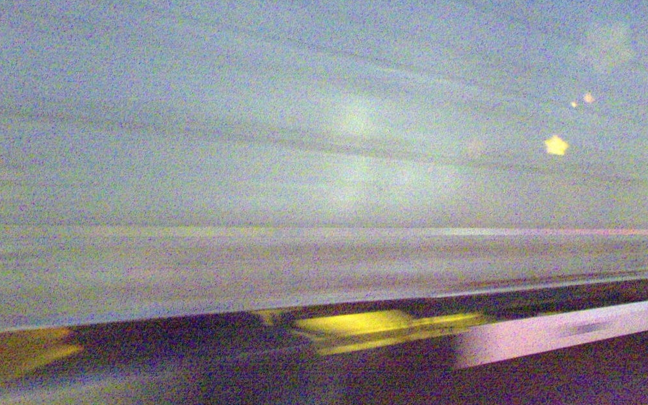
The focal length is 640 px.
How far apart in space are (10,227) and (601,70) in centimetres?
501

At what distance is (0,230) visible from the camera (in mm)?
2616

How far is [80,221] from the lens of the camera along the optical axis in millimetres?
2816

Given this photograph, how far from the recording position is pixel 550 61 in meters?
5.17

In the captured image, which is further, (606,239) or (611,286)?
(611,286)

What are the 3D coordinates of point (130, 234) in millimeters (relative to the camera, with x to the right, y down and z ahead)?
(-898, 142, 2987)

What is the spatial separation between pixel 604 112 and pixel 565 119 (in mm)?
653

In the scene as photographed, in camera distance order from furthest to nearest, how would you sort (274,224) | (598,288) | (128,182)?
(598,288) → (274,224) → (128,182)

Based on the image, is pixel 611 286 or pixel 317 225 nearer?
pixel 317 225

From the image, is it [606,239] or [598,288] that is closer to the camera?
[606,239]

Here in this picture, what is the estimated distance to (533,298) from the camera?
19.7ft

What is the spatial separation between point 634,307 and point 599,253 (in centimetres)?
102

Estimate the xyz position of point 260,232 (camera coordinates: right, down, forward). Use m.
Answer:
(-0.33, 0.15, 3.42)

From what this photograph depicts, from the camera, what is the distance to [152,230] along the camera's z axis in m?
3.00

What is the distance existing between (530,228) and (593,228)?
0.92 metres

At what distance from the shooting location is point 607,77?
5.80 m

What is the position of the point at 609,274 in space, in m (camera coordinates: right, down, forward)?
(2.58, 0.63, 5.78)

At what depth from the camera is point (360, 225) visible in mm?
3905

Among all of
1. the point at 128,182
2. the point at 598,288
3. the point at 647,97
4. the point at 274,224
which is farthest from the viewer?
the point at 598,288

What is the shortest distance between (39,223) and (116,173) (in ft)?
1.53

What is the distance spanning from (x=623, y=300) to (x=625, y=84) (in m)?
2.42

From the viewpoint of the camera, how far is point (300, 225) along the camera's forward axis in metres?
3.61

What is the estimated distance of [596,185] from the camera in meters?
5.62
